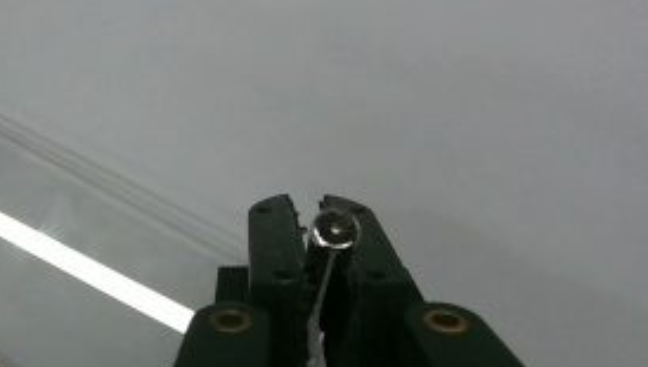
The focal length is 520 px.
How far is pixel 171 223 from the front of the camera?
0.443ft

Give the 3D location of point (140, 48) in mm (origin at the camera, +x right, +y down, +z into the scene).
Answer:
(-60, -44, 164)

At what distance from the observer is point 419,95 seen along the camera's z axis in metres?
0.17

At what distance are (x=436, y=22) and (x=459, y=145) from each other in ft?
0.16

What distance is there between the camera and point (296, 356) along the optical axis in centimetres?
7.4

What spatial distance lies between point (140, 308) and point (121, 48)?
88 mm

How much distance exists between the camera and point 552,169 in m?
0.16

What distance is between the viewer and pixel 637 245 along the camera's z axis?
14.6 centimetres

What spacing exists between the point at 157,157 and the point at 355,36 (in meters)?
0.08

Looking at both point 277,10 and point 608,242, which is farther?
point 277,10

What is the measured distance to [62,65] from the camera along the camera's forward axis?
158mm

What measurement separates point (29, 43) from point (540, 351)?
6.92 inches

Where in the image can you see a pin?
(337, 233)

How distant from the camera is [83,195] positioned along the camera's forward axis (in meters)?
0.14

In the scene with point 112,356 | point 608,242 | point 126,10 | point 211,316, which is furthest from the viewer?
point 126,10

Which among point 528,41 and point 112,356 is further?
point 528,41

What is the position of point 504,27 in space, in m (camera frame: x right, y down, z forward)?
(0.060, -0.052, 0.183)

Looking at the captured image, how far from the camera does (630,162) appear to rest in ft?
0.52
